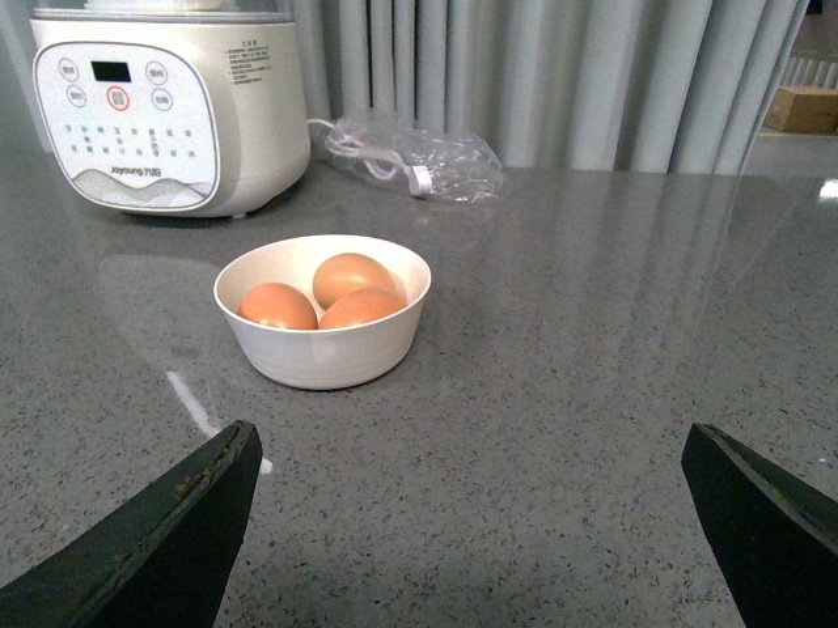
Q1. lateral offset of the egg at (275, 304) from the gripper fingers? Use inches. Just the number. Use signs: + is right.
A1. -3.3

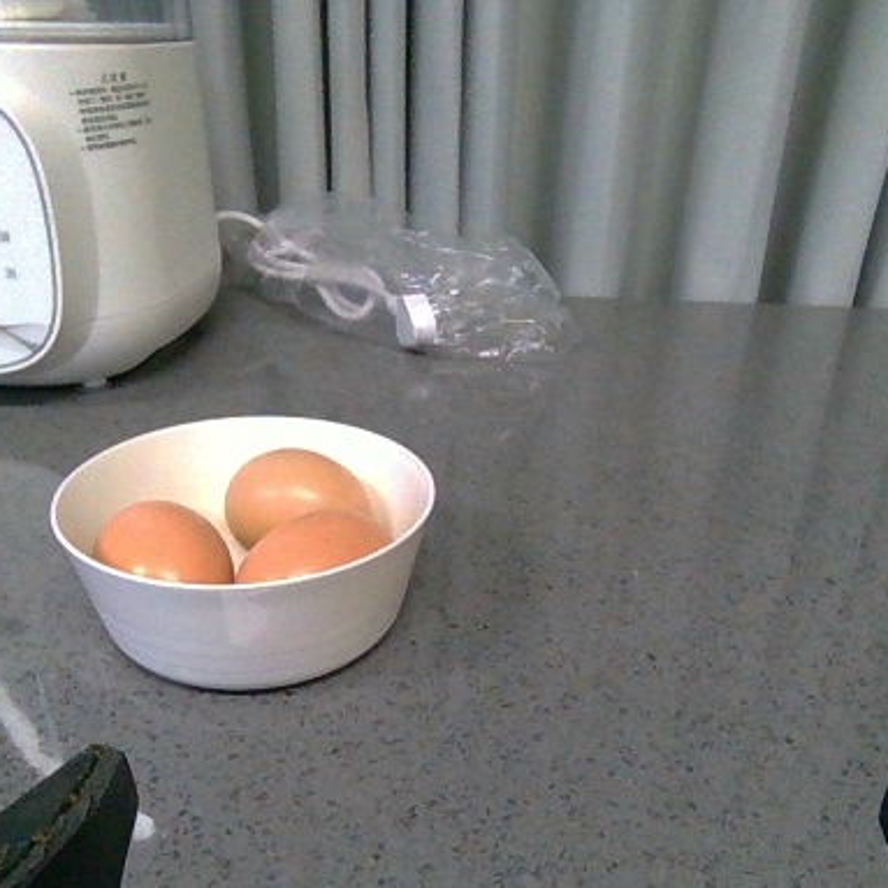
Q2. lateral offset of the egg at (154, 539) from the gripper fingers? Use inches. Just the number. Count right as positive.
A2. -3.4

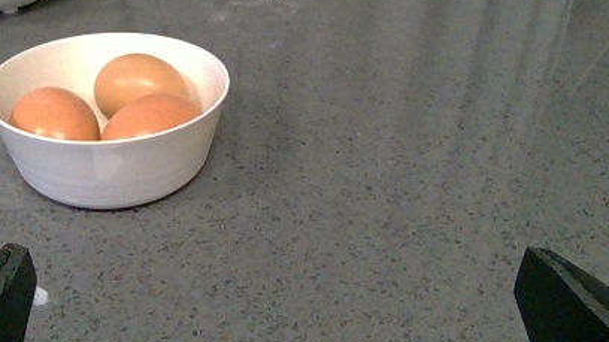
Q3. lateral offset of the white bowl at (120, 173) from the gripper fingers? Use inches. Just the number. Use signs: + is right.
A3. -2.0

